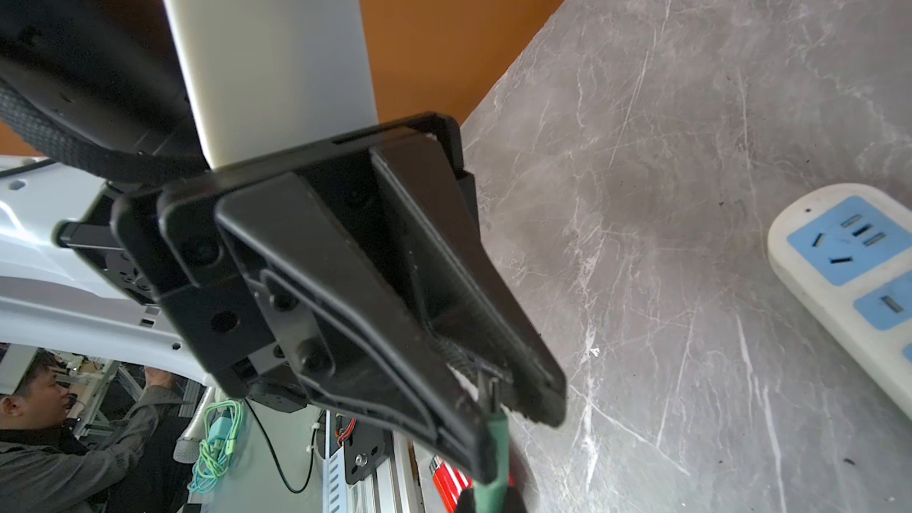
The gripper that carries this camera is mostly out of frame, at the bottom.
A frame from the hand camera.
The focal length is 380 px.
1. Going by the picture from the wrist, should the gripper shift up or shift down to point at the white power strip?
up
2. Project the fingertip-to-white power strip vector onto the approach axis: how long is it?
approx. 8.4 centimetres
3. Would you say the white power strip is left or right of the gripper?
right
